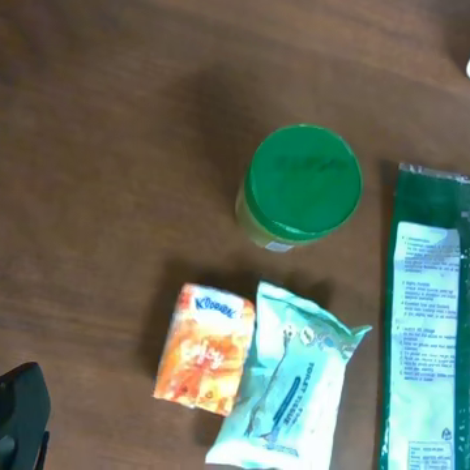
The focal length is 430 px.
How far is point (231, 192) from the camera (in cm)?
32.3
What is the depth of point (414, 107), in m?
0.36
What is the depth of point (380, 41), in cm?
36.6
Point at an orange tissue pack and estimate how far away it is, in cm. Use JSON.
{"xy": [212, 328], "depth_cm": 27.6}
